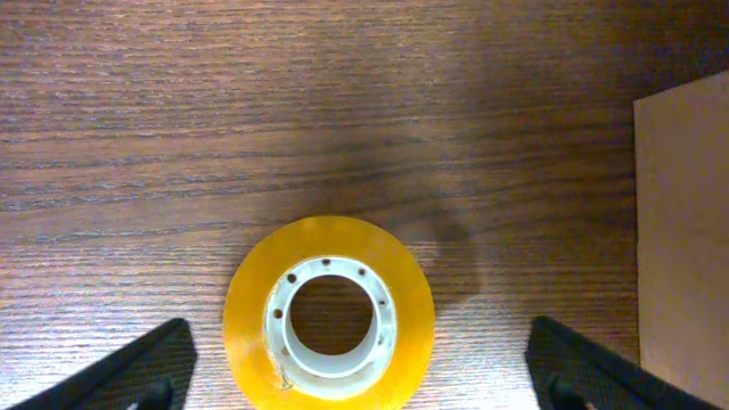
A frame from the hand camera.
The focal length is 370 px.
Operator: From the viewpoint of this shot, is the spot at pixel 597,365 under 11 centimeters away? Reply YES or NO.
Robot: YES.
Operator: For this image, determine the depth of the yellow tape roll at pixel 412,325. Use centimetres.
Robot: Around 9.6 centimeters.
Operator: Tell me the distance from the viewpoint to the spot at pixel 201,312. Use centimetres.
Robot: Around 11.1 centimeters.
